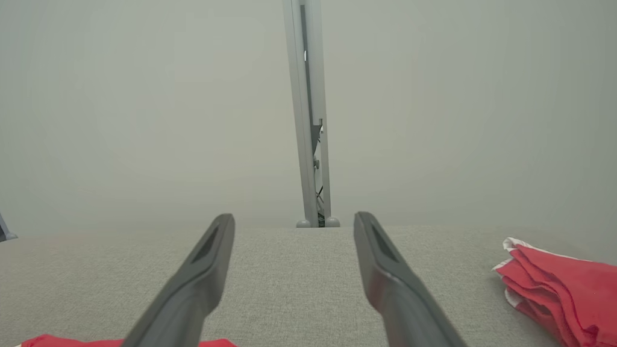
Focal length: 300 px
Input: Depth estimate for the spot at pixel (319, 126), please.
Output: 717 millimeters
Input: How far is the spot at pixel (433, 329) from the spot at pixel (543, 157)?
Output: 787 millimeters
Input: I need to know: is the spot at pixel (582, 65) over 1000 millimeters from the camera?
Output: nope
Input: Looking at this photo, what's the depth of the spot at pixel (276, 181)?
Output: 753 millimeters
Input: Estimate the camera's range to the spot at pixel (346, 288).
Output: 321 millimeters
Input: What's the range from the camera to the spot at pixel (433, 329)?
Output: 62 millimeters
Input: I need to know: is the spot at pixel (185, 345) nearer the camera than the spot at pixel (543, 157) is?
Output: yep
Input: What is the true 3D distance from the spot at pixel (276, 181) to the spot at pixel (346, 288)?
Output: 462 millimeters
